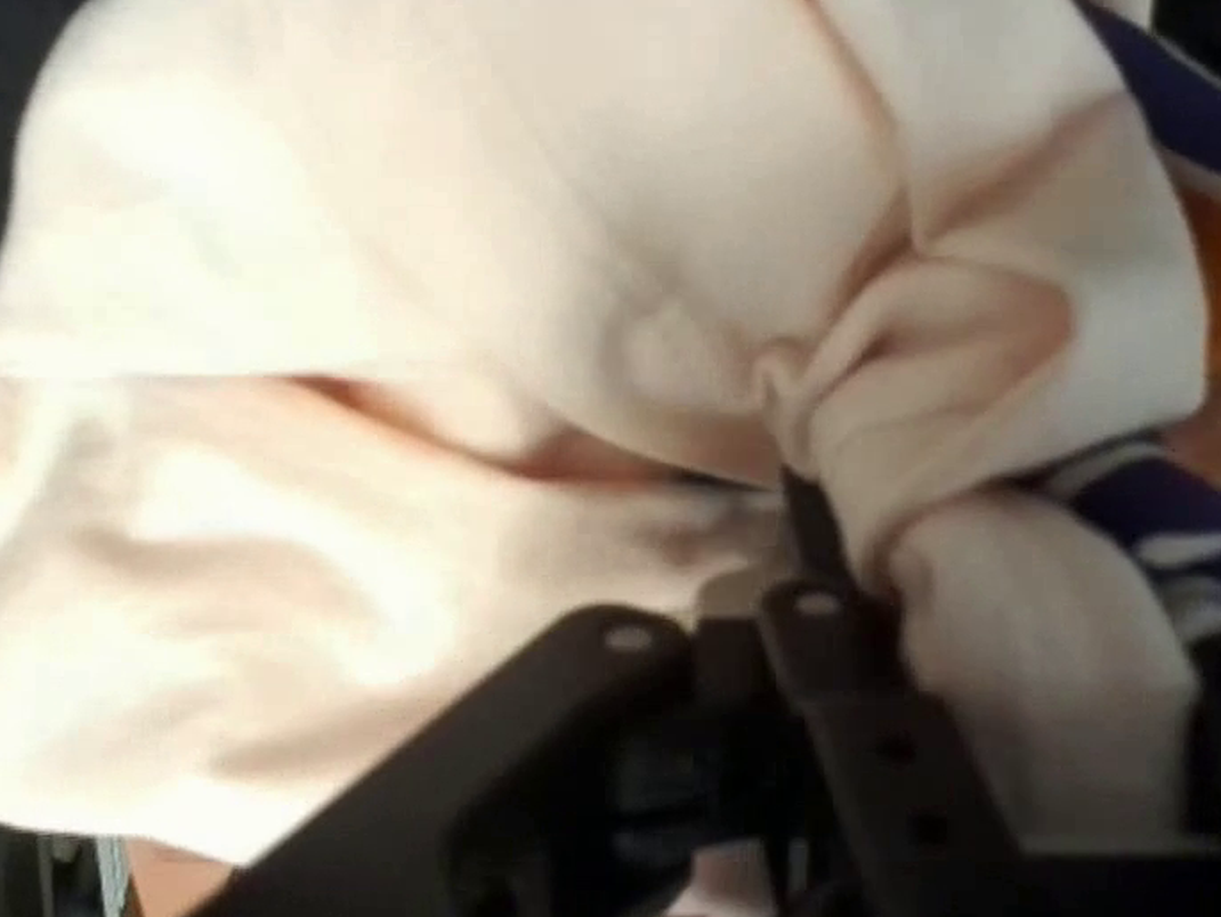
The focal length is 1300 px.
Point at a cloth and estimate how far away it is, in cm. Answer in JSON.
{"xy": [598, 161], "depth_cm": 13.1}
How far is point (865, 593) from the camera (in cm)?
13.0
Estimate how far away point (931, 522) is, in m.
0.123
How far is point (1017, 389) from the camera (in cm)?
12.3
